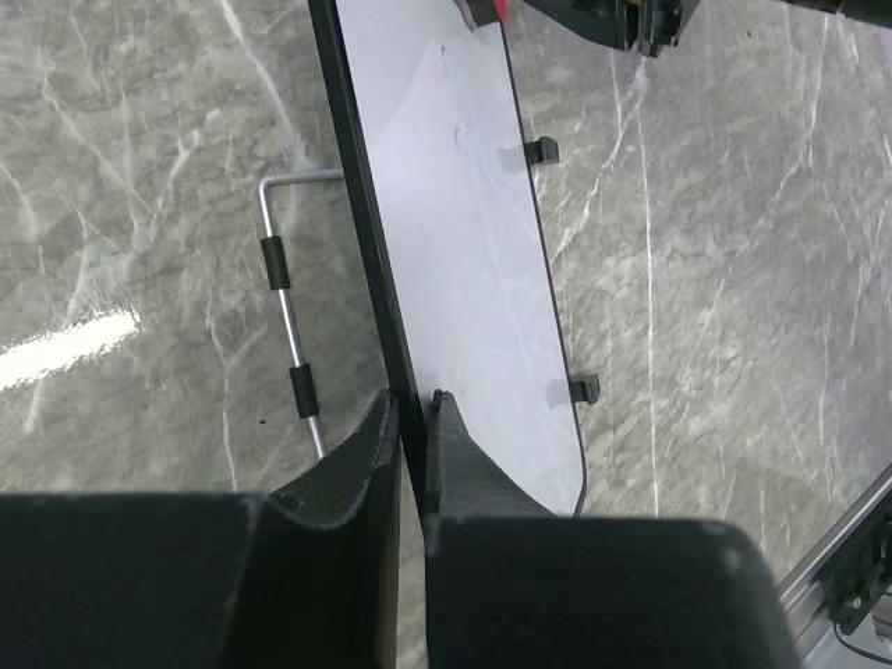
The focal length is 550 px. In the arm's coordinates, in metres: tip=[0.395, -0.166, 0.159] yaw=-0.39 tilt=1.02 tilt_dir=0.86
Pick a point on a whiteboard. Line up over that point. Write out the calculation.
Whiteboard: pixel (432, 80)
Going straight down, the gripper lands at: (301, 385)
Error right in the picture ≈ 0.019 m
Error up in the picture ≈ 0.113 m
Picture right, in the arm's axes = (cos(yaw), sin(yaw)) = (cos(-0.39), sin(-0.39)) = (0.925, -0.380)
Picture up, in the arm's axes = (-sin(yaw), cos(yaw)) = (0.380, 0.925)
Move = error right × picture right + error up × picture up = 0.019 × (0.925, -0.380) + 0.113 × (0.380, 0.925) = (0.061, 0.097) m
New position = tip + move = (0.395, -0.166) + (0.061, 0.097) = (0.456, -0.069) m
Length of the move = √(0.061² + 0.097²) = 0.115 m
Lined up already (within 0.02 m)? 0.115 ≥ 0.02, so no
